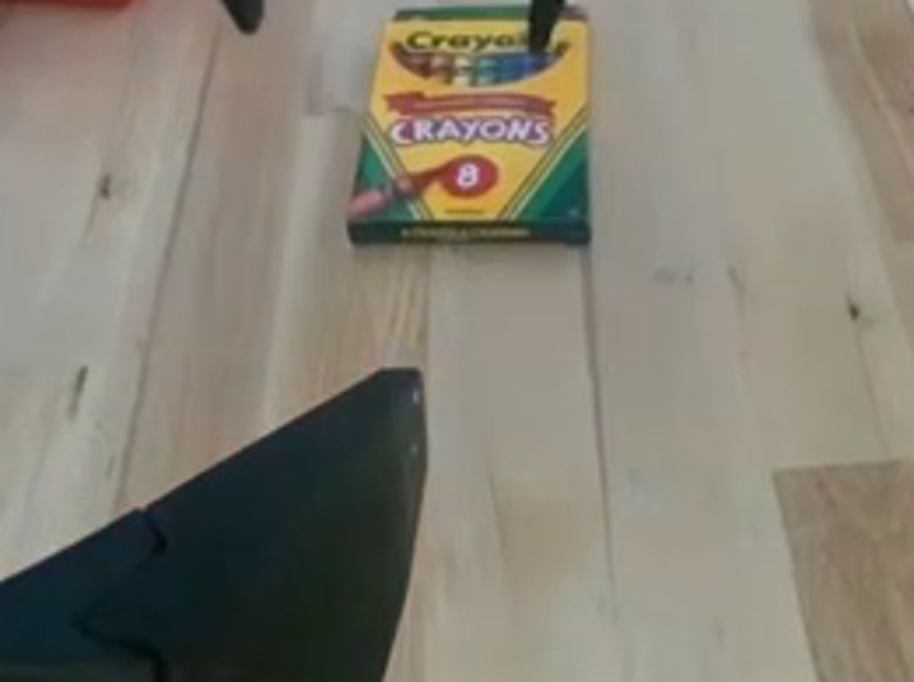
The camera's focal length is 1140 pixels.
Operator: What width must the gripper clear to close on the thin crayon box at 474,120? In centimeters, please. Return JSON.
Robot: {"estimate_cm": 7.1}
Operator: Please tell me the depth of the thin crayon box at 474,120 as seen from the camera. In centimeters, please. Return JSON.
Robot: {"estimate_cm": 36.5}
